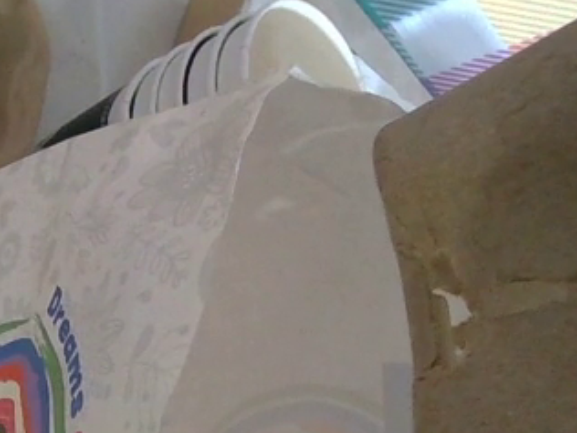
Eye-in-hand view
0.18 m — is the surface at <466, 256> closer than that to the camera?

yes

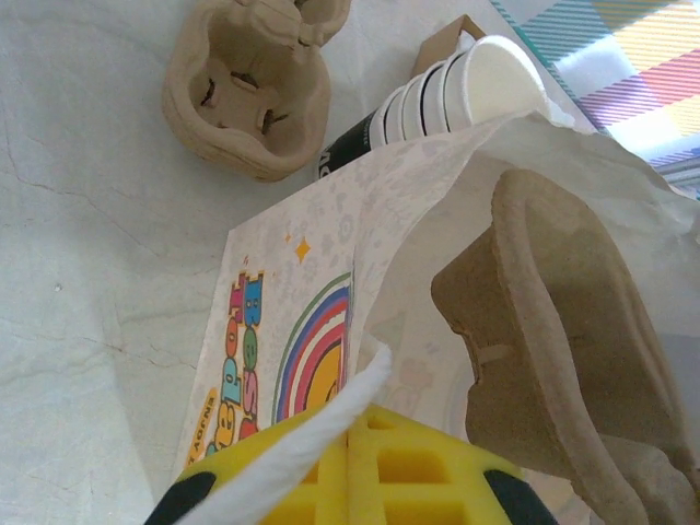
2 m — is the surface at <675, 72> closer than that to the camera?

yes

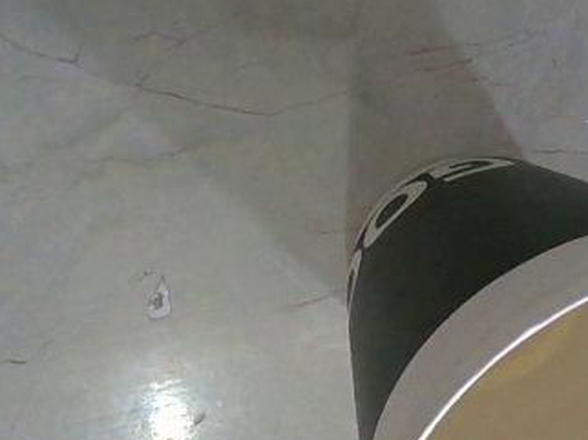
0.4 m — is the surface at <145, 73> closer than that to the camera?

yes

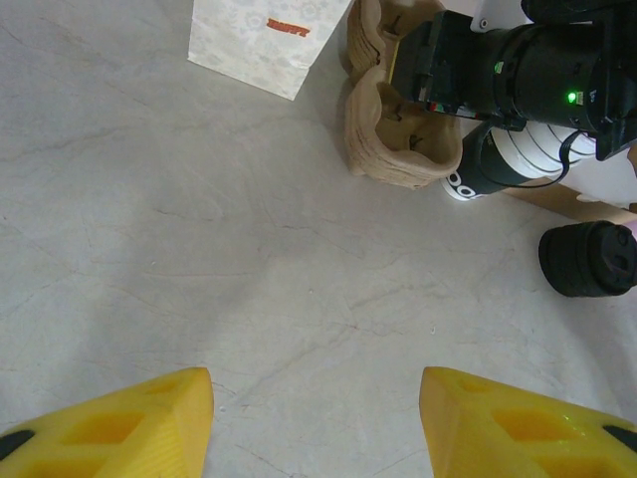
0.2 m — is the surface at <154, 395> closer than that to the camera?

yes

